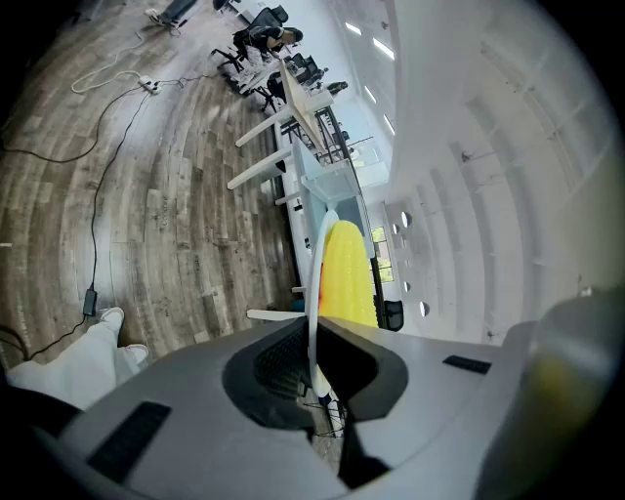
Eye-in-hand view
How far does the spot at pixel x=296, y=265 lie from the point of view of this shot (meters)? 1.93 meters
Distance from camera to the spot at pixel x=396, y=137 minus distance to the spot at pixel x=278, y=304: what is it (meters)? 1.24 meters
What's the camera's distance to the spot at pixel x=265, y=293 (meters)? 1.36 meters
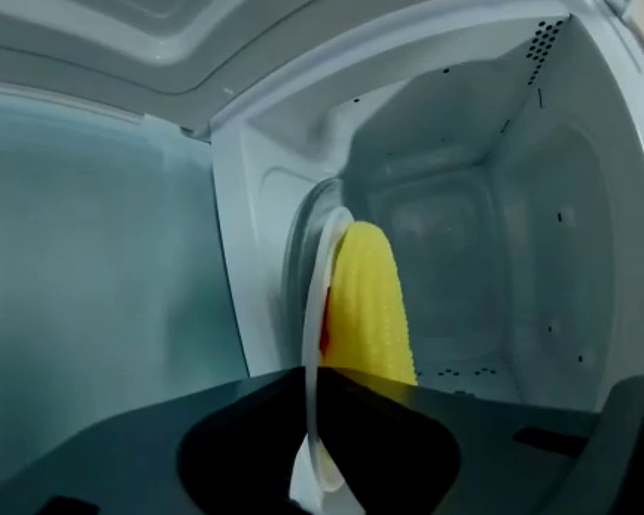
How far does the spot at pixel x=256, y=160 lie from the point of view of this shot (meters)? 0.12 meters
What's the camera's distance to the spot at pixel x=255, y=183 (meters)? 0.12 meters
